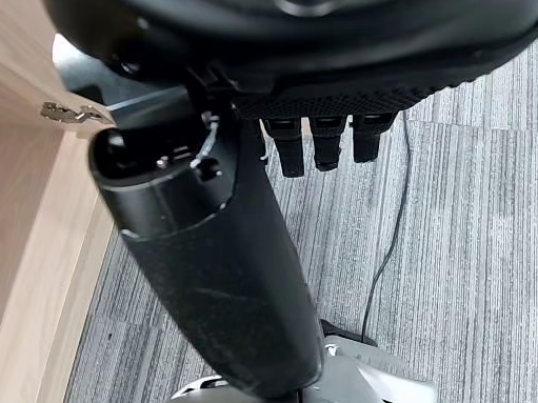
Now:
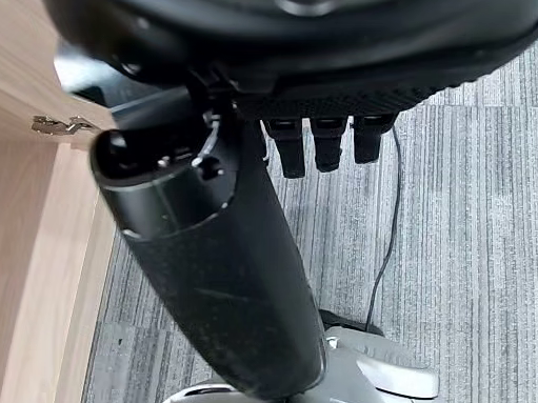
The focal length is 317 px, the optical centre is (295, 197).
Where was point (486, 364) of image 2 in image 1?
[479, 384]
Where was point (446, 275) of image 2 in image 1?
[444, 292]
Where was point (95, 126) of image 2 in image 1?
[104, 117]
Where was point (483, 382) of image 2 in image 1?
[474, 402]
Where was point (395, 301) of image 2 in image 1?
[391, 314]
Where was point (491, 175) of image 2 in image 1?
[493, 196]
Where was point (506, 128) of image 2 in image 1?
[511, 152]
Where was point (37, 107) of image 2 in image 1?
[46, 92]
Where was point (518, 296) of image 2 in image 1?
[513, 318]
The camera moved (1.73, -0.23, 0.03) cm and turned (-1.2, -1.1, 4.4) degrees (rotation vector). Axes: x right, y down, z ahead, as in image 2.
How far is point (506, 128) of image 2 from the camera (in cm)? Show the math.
Match in image 1: (511, 152)
Lens distortion: small
With the camera's turn undone = (511, 152) rotated by (1.2, 1.1, -4.4) degrees = (516, 128)
Shift in x = 516 - 506 = 10 px
Pixels from centre = 516 - 295 = 221 px
Depth = (focal length * move right - pixels from centre * move ahead) / shift = (317 * 1.73 - 221 * 0.03) / 10 = (548.41 - 6.63) / 10 = 541.78 / 10 = 54.2 cm
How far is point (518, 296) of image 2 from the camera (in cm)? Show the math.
Match in image 1: (513, 318)
Lens distortion: small
With the camera's turn undone = (513, 318) rotated by (1.2, 1.1, -4.4) degrees = (529, 295)
Shift in x = 529 - 518 = 11 px
Pixels from centre = 529 - 295 = 234 px
Depth = (focal length * move right - pixels from centre * move ahead) / shift = (317 * 1.73 - 234 * 0.03) / 11 = (548.41 - 7.02) / 11 = 541.39 / 11 = 49.2 cm
